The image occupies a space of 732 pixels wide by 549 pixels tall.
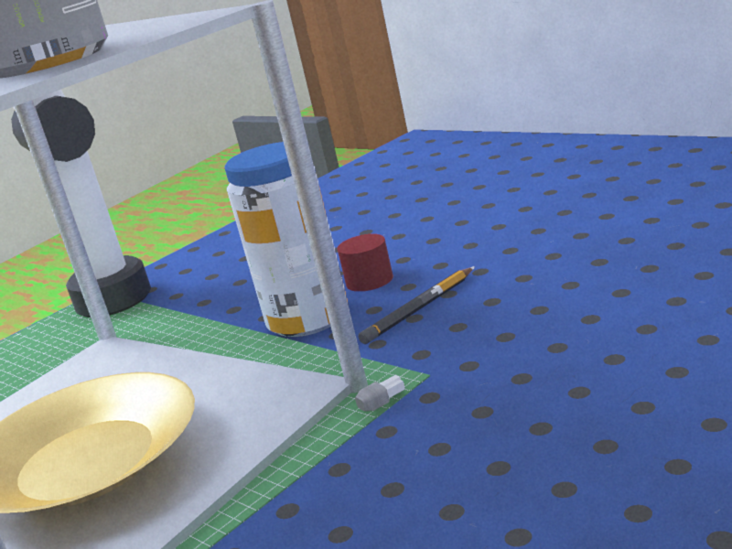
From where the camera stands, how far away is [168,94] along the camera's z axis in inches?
171.56

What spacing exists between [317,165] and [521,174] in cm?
118.6

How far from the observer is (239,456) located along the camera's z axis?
0.626m

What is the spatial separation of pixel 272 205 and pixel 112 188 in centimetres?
356.4

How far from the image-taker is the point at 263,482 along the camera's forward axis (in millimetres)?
604

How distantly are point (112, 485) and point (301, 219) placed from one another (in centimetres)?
25.7

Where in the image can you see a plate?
(89, 438)

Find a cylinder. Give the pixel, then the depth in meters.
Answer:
[365,263], 0.837 meters

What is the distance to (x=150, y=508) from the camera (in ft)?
1.945

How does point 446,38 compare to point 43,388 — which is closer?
point 43,388

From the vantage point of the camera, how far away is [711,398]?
1.919ft

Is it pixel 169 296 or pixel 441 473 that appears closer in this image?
pixel 441 473

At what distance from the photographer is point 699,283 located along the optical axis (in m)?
0.726

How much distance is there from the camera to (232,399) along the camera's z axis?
0.700 meters

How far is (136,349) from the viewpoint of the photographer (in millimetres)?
818

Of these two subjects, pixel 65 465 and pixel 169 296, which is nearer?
pixel 65 465

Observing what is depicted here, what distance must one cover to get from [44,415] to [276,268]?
20.7cm

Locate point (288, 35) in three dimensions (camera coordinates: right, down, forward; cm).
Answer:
(-40.4, -125.0, 498.2)

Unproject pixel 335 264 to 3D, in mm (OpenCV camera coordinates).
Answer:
(-21, -7, 648)
